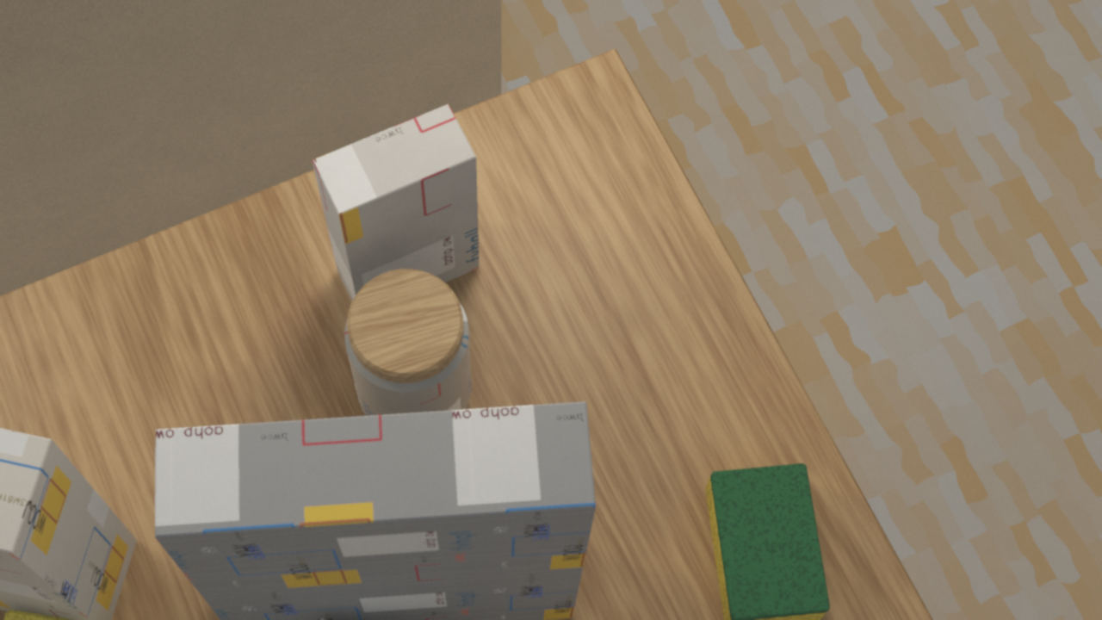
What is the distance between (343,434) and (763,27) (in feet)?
4.013

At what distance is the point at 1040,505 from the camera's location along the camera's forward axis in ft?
5.578

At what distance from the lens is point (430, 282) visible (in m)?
0.975

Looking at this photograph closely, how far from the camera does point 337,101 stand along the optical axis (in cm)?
151.4

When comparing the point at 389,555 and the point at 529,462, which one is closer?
the point at 529,462

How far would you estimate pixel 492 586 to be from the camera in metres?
0.925

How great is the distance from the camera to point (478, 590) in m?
0.930

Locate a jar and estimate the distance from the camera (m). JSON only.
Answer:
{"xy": [408, 345], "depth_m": 0.960}

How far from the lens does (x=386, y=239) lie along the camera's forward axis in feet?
3.293

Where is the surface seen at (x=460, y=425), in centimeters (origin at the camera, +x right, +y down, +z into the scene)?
(-4.3, 5.5, 79.1)

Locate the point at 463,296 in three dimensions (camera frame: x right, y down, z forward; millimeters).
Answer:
(-58, -9, 1105)

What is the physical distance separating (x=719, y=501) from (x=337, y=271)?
29.7 centimetres

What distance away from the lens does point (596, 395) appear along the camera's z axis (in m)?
1.082

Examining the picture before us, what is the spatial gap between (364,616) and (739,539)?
0.232 m

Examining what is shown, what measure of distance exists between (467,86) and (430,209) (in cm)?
62.5

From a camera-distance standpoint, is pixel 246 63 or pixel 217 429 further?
pixel 246 63

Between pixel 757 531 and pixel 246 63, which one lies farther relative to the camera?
pixel 246 63

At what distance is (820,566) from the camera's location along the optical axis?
101.2cm

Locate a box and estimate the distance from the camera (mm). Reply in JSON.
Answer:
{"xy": [382, 514], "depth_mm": 774}
